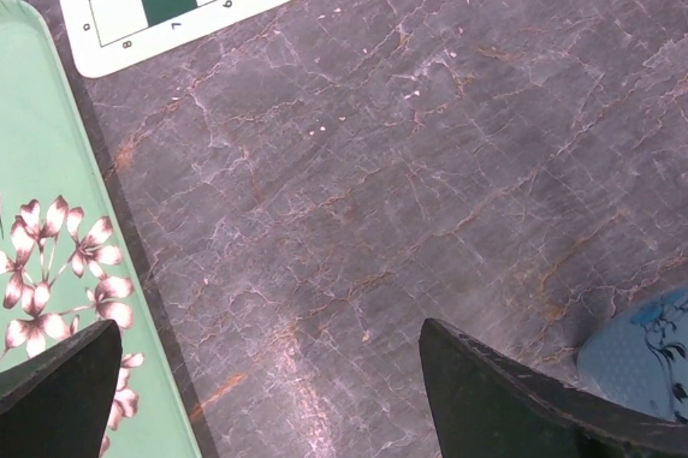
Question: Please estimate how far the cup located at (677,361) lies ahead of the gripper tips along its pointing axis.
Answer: 1.3 cm

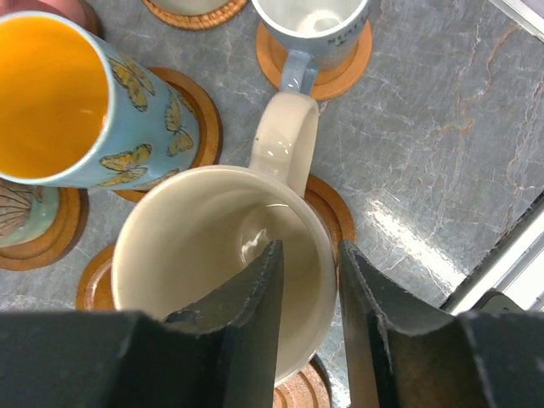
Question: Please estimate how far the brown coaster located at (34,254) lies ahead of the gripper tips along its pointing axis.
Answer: 7.6 cm

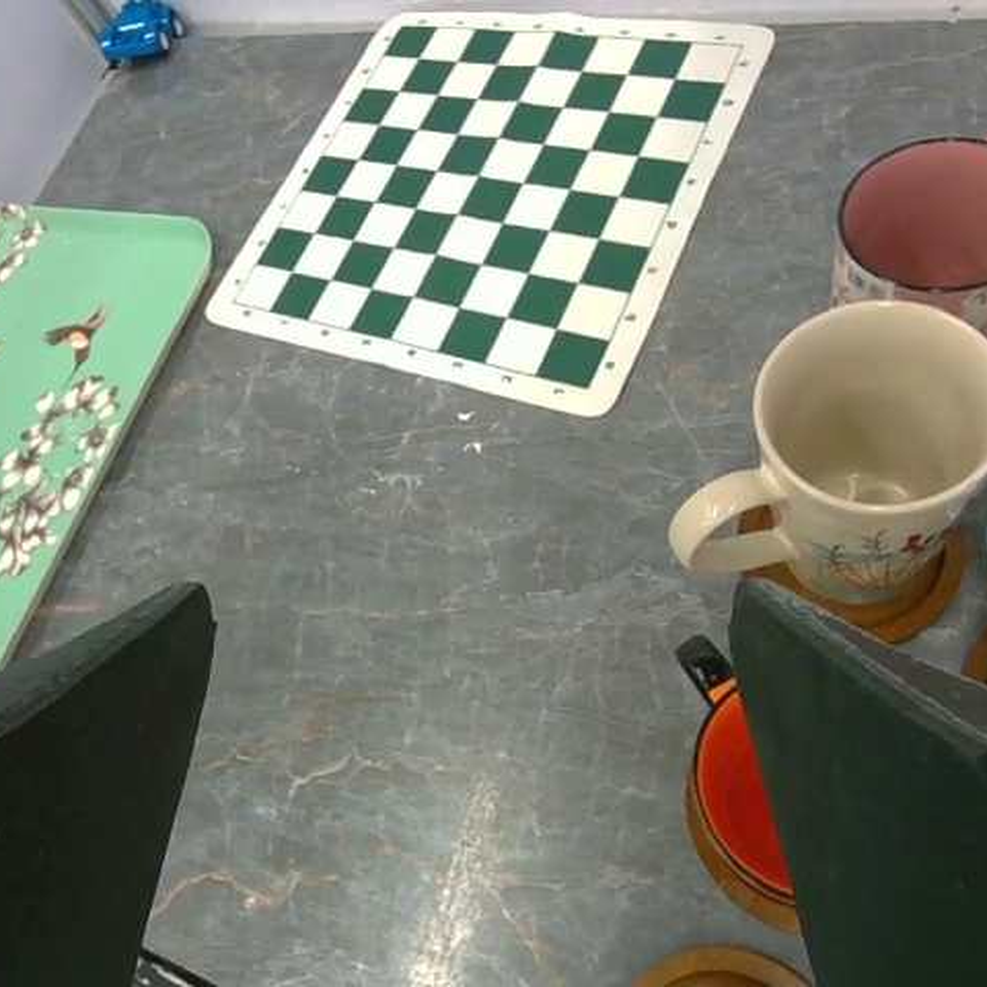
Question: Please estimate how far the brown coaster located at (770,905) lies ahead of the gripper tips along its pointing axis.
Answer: 2.7 cm

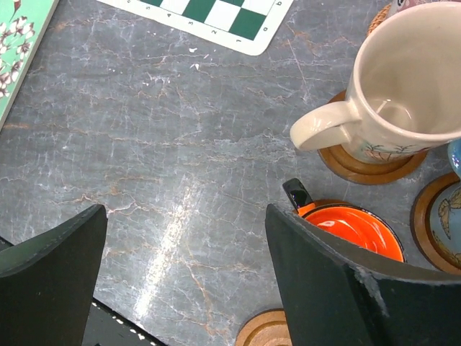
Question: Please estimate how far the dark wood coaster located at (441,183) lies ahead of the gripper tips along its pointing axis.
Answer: 10.2 cm

